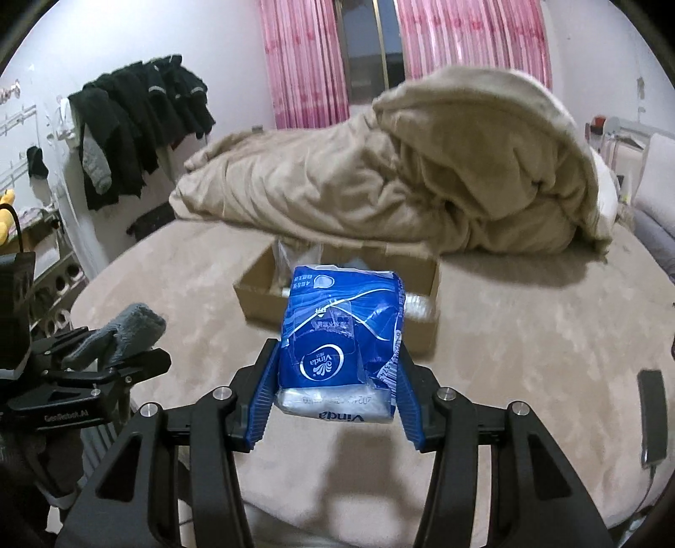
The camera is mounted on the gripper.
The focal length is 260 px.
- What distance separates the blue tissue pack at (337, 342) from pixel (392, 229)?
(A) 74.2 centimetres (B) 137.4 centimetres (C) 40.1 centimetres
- C
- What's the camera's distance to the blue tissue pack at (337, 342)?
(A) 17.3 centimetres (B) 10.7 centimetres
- B
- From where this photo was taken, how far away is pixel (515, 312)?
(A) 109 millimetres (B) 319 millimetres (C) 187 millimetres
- B
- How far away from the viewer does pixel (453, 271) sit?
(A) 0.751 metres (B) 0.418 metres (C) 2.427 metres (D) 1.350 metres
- B
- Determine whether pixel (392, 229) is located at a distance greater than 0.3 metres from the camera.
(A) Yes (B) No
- A
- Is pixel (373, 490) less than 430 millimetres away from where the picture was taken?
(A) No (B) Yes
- B
